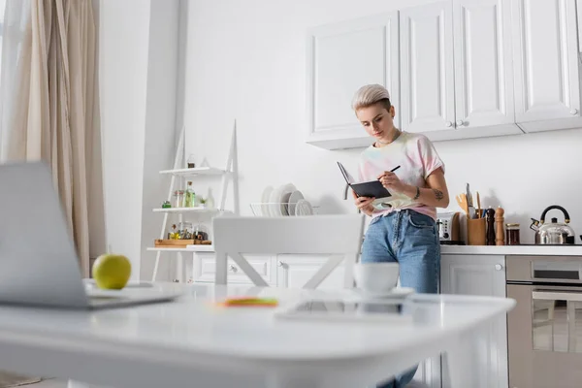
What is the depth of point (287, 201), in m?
3.512
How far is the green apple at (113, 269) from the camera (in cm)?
108.7
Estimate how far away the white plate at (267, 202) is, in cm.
356.6
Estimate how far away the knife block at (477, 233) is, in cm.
296.7
